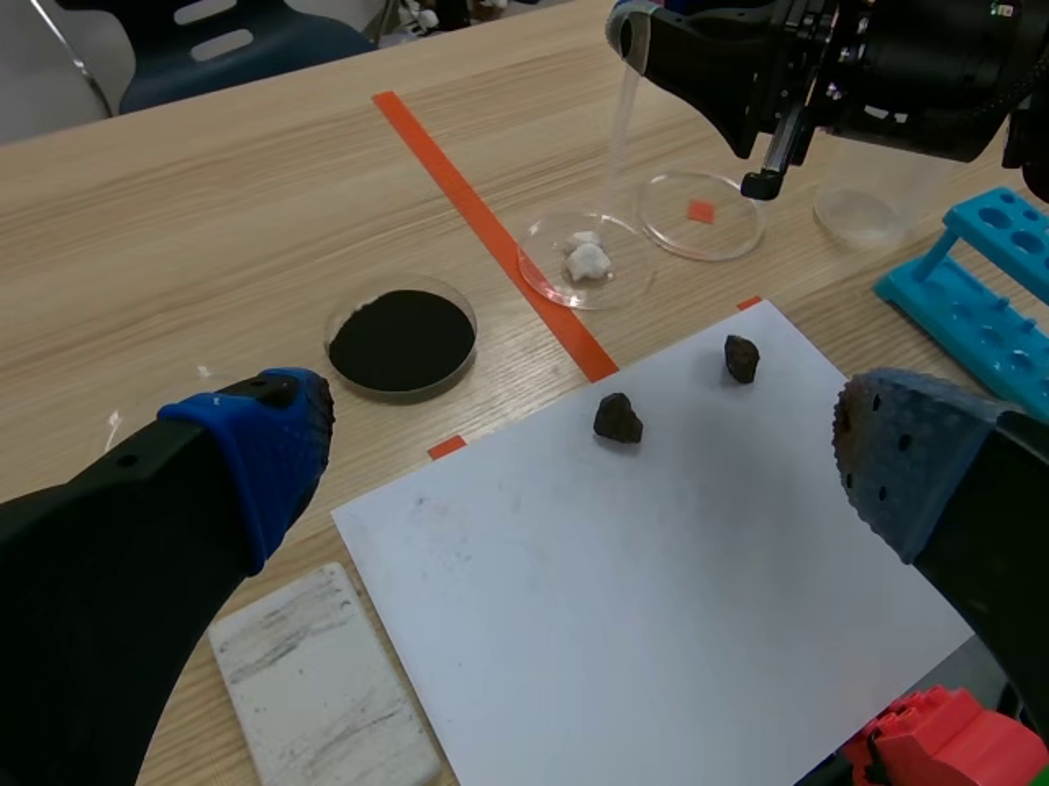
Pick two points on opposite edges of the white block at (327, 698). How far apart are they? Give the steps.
Physical size ≈ 6.3 cm
Opposite edges: (245, 737), (394, 667)
Apparent size = sqrt((394 - 245)^2 + (737 - 667)^2) = 165 px
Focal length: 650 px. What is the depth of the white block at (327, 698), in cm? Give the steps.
Depth = focal length * physical size / apparent size = 650 * 6.3 / 165 = 24.8 cm
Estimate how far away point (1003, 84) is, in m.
0.23
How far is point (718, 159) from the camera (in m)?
0.50
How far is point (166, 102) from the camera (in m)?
1.00
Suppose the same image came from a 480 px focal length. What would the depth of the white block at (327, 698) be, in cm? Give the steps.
Depth = focal length * physical size / apparent size = 480 * 6.3 / 165 = 18.3 cm
